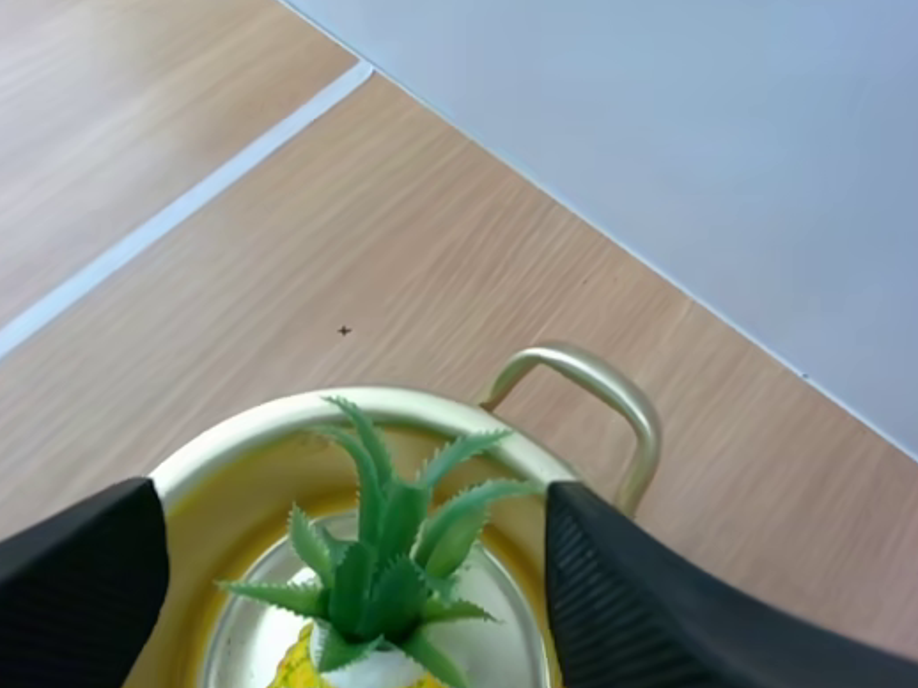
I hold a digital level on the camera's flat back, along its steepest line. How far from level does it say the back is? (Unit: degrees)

25 degrees

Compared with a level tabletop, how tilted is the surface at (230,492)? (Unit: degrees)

73 degrees

